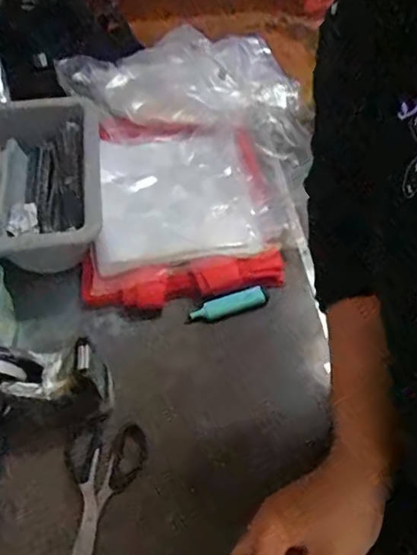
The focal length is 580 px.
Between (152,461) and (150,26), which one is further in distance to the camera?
(150,26)

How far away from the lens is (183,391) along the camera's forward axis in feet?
2.229

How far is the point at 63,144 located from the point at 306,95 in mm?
424

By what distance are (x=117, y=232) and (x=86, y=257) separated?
53mm

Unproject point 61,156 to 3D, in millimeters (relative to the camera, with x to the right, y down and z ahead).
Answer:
(-216, -177, 845)

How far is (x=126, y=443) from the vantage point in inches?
24.85

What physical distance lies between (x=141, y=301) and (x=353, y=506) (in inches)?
15.49

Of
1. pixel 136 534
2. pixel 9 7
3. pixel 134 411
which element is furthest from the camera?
pixel 9 7

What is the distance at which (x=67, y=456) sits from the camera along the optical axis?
2.012 ft

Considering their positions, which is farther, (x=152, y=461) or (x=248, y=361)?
(x=248, y=361)

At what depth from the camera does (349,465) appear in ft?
1.395

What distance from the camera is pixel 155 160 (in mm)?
864

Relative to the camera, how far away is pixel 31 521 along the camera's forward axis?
1.895ft

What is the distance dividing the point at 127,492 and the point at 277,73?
726 millimetres

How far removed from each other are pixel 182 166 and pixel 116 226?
0.168 meters

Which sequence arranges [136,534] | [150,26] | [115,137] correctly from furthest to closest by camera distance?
[150,26] > [115,137] > [136,534]

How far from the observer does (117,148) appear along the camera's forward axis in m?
0.848

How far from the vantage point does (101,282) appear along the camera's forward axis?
728mm

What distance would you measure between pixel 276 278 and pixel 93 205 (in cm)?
25.8

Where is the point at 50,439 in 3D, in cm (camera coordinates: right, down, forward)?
(-16.7, 17.2, 61.0)

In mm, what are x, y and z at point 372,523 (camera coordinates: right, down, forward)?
(115, 173, 406)

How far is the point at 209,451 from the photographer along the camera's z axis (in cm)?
64.2
